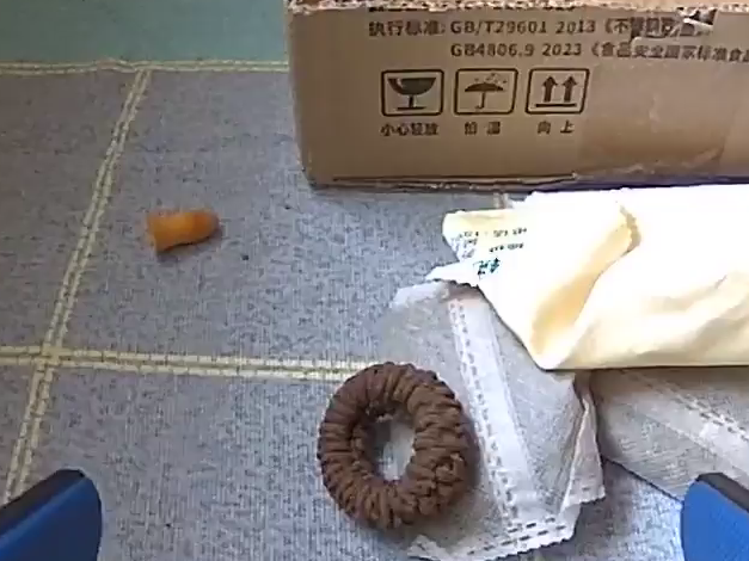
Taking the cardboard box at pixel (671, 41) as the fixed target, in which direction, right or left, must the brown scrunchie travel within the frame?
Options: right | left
right
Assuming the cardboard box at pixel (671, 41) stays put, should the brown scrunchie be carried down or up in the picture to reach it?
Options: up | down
up
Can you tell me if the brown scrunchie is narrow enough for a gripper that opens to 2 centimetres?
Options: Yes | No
No
